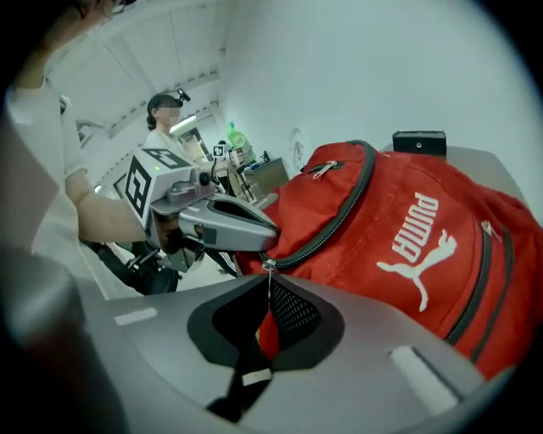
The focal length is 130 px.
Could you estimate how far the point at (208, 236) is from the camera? 113mm
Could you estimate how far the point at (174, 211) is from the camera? 100mm
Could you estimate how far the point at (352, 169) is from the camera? 150mm
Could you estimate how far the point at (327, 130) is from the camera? 878mm
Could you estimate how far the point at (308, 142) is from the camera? 1001mm
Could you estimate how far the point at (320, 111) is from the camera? 815mm
